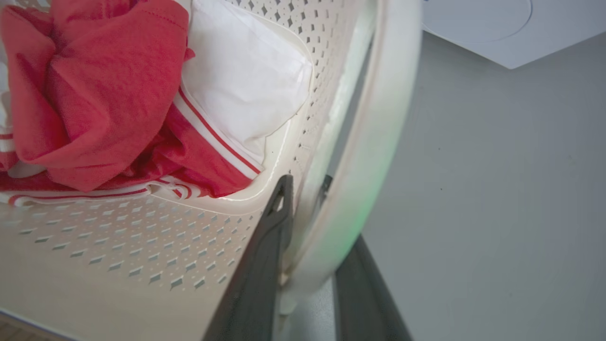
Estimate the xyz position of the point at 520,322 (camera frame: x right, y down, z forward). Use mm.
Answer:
(337, 235, 339)

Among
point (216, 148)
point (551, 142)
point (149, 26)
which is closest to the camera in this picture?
point (149, 26)

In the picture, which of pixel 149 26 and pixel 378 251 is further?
pixel 378 251

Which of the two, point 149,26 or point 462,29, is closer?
point 149,26

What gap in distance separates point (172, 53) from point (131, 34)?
0.103 feet

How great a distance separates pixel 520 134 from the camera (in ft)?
1.096

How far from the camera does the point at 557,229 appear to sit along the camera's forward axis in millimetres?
336

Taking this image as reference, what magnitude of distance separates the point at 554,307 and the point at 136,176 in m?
0.609

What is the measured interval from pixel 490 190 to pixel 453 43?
8.78 inches

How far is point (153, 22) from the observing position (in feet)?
0.635

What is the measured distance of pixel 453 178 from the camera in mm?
338

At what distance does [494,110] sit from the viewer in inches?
13.20

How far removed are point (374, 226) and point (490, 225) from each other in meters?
0.172

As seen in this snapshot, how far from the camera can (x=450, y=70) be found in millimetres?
336

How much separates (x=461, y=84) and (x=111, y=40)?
0.418m

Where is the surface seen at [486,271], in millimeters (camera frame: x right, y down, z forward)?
(277, 151, 338)

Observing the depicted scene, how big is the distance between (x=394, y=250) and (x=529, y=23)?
0.316 metres

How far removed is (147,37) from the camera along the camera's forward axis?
7.49 inches

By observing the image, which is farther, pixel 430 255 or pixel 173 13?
pixel 430 255

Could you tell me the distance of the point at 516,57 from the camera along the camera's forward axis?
0.295 metres

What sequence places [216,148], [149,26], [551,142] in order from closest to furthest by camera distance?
[149,26] < [216,148] < [551,142]

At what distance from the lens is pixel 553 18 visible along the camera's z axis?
0.217 m

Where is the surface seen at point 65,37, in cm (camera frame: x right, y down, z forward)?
(-18.8, -10.6, 17.6)
